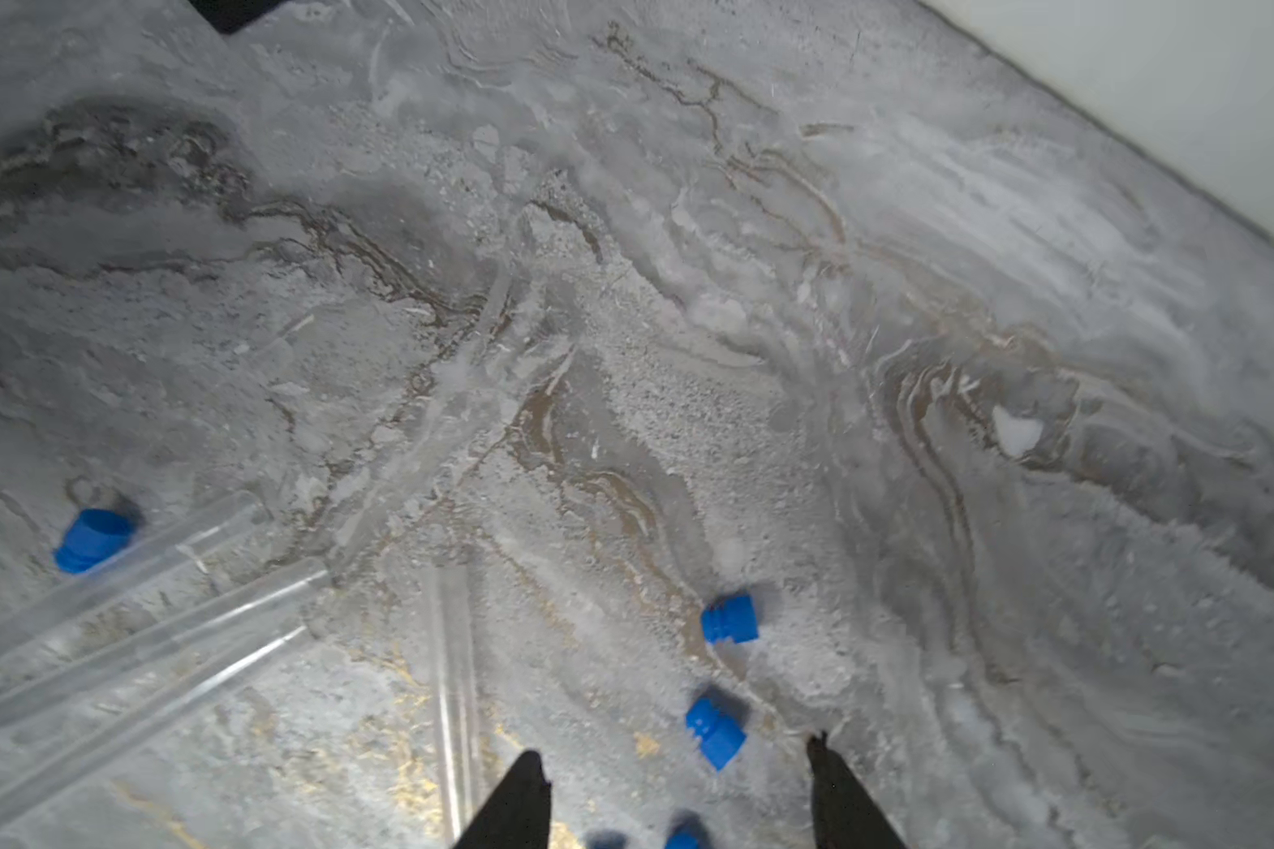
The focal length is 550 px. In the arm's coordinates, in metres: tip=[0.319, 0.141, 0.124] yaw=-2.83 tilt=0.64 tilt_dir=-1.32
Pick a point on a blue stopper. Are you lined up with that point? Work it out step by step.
Blue stopper: pixel (96, 536)
Spot straight below the gripper: (675, 674)
Offset right in the picture: about -0.210 m
Offset up in the picture: about 0.045 m
Picture right, in the arm's axes = (cos(yaw), sin(yaw)) = (cos(-2.83), sin(-2.83)) = (-0.952, -0.307)
Picture up, in the arm's axes = (-sin(yaw), cos(yaw)) = (0.307, -0.952)
Move = offset right * picture right + offset up * picture up = -0.210 * (-0.952, -0.307) + 0.045 * (0.307, -0.952) = (0.214, 0.022) m
Target = tip + move = (0.319, 0.141) + (0.214, 0.022) = (0.533, 0.163) m
Distance to move = sqrt(0.214^2 + 0.022^2) = 0.215 m
Lined up (within 0.02 m)? 0.215 >= 0.02, so no
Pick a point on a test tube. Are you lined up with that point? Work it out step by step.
Test tube: pixel (178, 545)
Spot straight below the gripper: (675, 674)
Offset right in the picture: about -0.190 m
Offset up in the picture: about 0.042 m
Picture right, in the arm's axes = (cos(yaw), sin(yaw)) = (cos(-2.83), sin(-2.83)) = (-0.952, -0.307)
Picture up, in the arm's axes = (-sin(yaw), cos(yaw)) = (0.307, -0.952)
Move = offset right * picture right + offset up * picture up = -0.190 * (-0.952, -0.307) + 0.042 * (0.307, -0.952) = (0.194, 0.018) m
Target = tip + move = (0.319, 0.141) + (0.194, 0.018) = (0.513, 0.159) m
Distance to move = sqrt(0.194^2 + 0.018^2) = 0.195 m
Lined up (within 0.02 m)? 0.195 >= 0.02, so no
